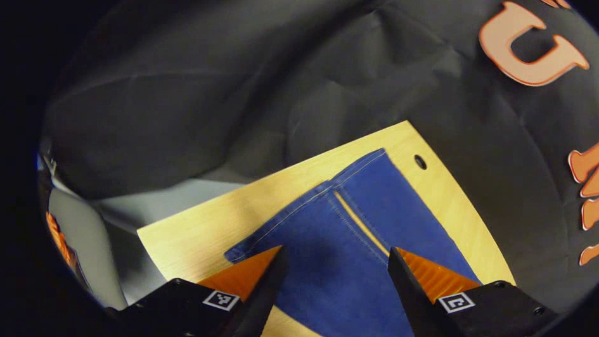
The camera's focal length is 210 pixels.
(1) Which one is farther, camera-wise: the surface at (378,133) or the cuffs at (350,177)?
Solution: surface at (378,133)
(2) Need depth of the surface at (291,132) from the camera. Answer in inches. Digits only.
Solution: 33
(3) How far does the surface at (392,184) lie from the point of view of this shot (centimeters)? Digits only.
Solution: 41
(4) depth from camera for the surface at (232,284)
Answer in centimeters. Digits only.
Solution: 9
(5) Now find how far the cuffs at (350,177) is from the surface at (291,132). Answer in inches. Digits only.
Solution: 21
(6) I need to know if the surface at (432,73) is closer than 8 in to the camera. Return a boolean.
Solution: False
